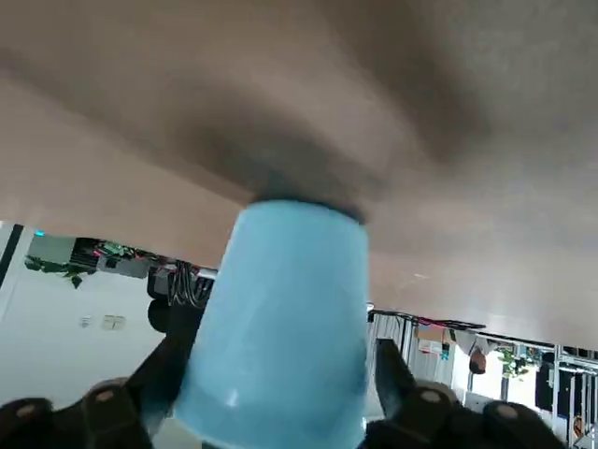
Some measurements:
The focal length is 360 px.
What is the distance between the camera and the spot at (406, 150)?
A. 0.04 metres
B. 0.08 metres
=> B. 0.08 metres
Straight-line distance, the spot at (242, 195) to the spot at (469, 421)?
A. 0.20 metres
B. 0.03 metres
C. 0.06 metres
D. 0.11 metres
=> D. 0.11 metres
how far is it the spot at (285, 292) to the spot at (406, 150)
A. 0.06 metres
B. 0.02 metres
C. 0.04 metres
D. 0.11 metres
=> A. 0.06 metres
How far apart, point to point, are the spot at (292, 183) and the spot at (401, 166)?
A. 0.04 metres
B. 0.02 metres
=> A. 0.04 metres
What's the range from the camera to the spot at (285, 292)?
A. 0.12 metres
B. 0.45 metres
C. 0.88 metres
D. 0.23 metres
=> A. 0.12 metres
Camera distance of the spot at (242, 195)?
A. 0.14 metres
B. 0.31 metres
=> A. 0.14 metres
